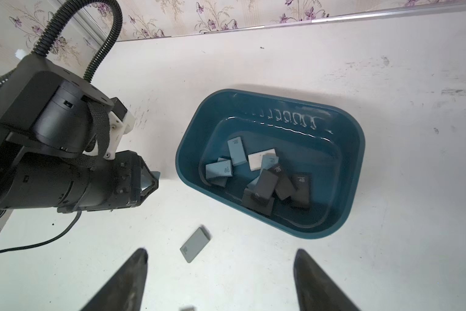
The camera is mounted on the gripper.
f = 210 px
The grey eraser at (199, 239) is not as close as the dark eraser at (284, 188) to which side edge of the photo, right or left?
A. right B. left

A.

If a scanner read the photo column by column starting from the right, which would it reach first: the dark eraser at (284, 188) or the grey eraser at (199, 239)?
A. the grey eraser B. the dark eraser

B.

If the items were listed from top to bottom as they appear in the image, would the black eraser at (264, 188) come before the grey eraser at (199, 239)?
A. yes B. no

A.

